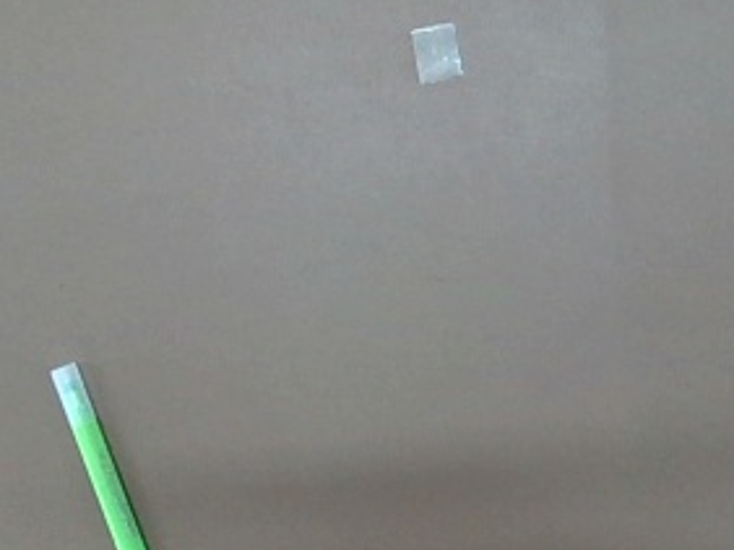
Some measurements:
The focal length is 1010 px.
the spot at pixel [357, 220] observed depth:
56.2 centimeters.
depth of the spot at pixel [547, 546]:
56.2 centimeters.
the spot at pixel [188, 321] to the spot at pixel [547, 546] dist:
23.9 centimeters.
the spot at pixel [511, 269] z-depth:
55.6 centimeters.
